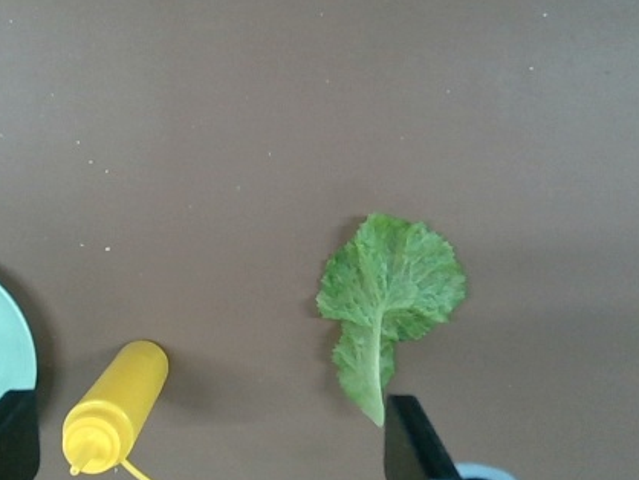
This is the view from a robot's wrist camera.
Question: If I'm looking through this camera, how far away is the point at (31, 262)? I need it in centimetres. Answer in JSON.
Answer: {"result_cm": 49.9}

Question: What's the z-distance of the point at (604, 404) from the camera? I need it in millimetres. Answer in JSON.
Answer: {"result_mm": 563}

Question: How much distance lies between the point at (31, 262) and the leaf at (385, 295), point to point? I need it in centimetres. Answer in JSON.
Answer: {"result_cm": 30.9}

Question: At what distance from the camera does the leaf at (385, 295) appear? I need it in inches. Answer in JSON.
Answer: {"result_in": 20.0}

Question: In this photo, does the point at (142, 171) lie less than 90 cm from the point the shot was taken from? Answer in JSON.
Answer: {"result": true}

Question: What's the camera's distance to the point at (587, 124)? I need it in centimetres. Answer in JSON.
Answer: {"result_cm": 52.3}

